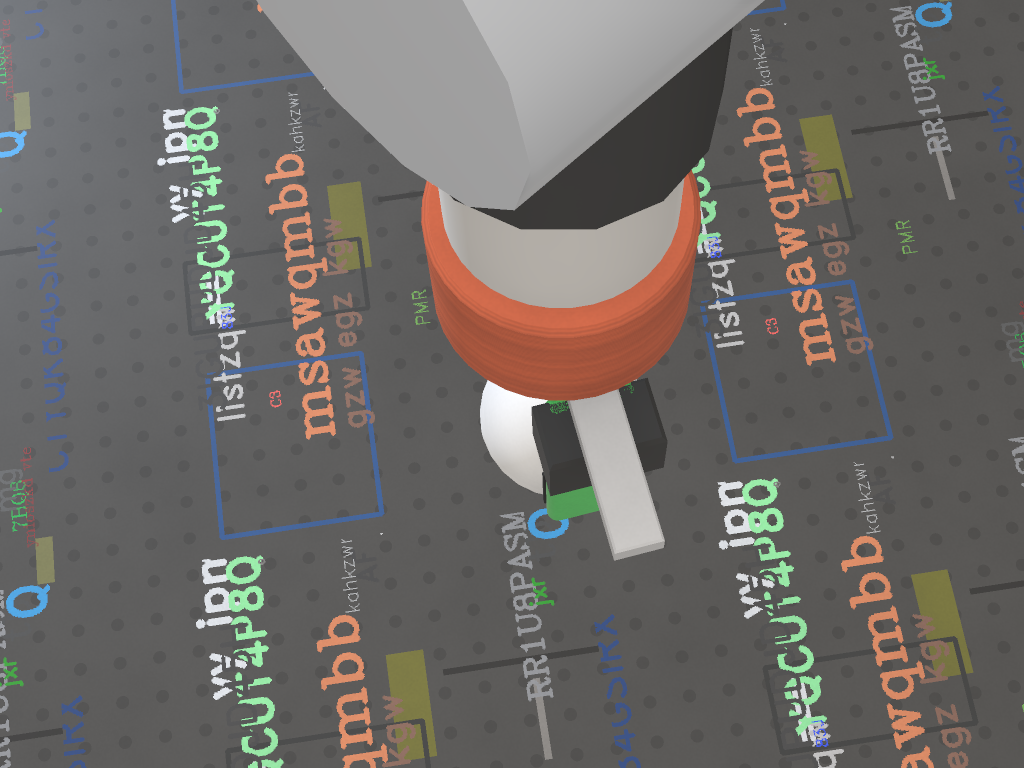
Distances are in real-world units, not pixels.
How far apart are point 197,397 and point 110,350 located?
36mm

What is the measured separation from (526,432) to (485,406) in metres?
0.02

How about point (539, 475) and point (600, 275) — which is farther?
point (539, 475)

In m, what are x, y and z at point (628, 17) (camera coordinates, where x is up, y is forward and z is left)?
(0.047, 0.221, -0.015)

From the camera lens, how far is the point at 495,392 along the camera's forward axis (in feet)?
1.47

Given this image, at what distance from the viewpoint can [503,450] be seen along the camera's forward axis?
448 millimetres

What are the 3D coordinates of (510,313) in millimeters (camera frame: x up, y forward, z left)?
(14, 344, 0)

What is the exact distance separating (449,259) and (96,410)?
27.3cm

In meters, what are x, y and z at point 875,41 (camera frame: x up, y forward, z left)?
(0.128, 0.637, -0.135)

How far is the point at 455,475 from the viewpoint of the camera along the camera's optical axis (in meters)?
0.58

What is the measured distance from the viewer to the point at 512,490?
1.884ft

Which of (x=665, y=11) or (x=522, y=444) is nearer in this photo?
(x=665, y=11)

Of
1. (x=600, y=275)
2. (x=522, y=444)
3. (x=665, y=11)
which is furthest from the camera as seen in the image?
(x=522, y=444)

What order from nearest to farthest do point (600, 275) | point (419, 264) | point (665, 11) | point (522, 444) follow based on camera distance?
1. point (665, 11)
2. point (600, 275)
3. point (522, 444)
4. point (419, 264)

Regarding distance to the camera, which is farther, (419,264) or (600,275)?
(419,264)

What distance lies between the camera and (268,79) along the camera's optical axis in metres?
0.64

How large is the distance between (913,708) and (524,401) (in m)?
0.19

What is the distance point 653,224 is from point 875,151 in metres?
0.32

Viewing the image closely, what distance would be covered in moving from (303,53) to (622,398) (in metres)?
0.14

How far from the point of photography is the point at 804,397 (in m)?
0.58

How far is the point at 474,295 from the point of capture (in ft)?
1.14

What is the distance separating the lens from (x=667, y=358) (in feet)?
1.94

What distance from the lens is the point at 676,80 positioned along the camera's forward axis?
26.7 cm
